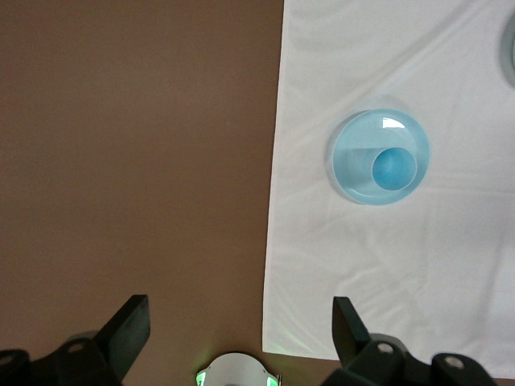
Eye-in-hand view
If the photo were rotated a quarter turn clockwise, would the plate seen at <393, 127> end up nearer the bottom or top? bottom
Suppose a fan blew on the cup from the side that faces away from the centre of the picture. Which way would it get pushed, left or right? left
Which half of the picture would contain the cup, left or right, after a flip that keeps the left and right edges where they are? right
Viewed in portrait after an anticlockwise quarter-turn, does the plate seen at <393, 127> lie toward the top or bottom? top
